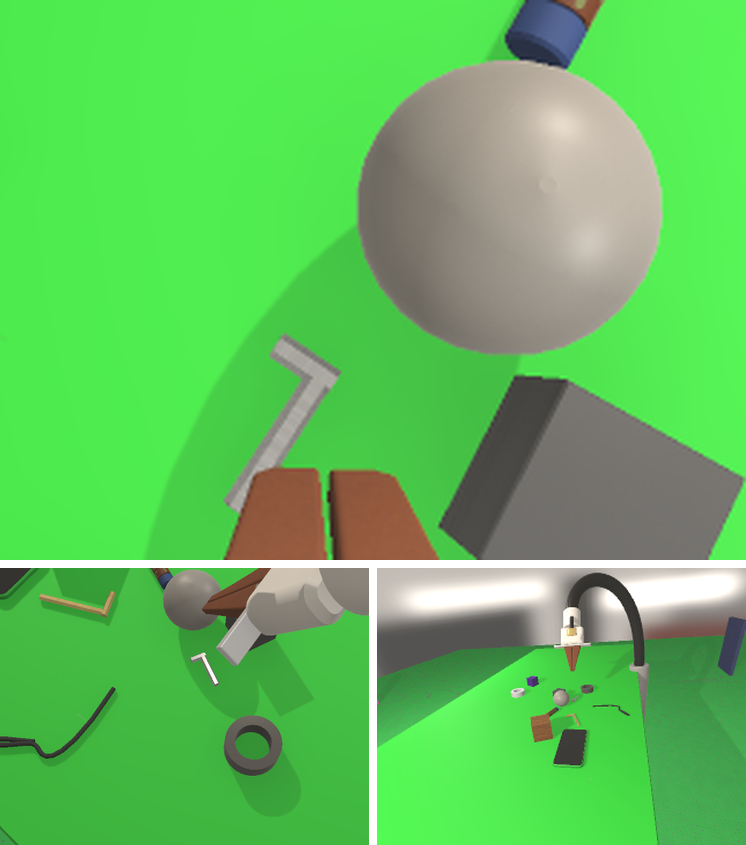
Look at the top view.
Operator: The block near (x=592, y=510) is how far from the camera?
A) 197 millimetres B) 113 millimetres
Robot: A)
Operator: how far apart the hex key near (x=291, y=414) and the block near (x=592, y=510)
A) 62 millimetres B) 41 millimetres
Robot: A)
Operator: Say how far the spot at pixel (x=667, y=541) is from the ball near (x=509, y=208).
A) 33 millimetres B) 68 millimetres C) 16 millimetres
Robot: B)
Operator: I'd like the distance from the camera to the ball near (x=509, y=208).
A) 178 millimetres B) 363 millimetres
Robot: A)
Operator: is the hex key near (x=291, y=414) further away than 510 millimetres from cam
A) Yes B) No
Robot: B)
Operator: Seen from the camera, which is farther off, the spot at pixel (x=440, y=325) or the spot at pixel (x=440, y=349)?
A) the spot at pixel (x=440, y=325) B) the spot at pixel (x=440, y=349)
Robot: B)
Operator: Check whether the distance from the camera to the spot at pixel (x=535, y=435) exceeds 110 millimetres.
A) Yes B) No
Robot: A)
Operator: How far away does the spot at pixel (x=667, y=541) sit from the point where this was shot?
A) 366 millimetres B) 198 millimetres
Robot: B)
